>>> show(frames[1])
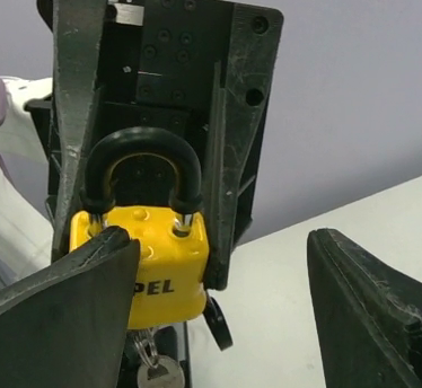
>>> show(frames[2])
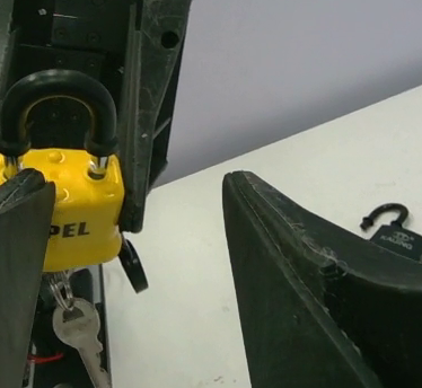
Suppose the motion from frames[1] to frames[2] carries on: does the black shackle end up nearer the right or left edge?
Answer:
left
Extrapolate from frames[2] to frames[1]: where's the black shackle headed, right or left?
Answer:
right
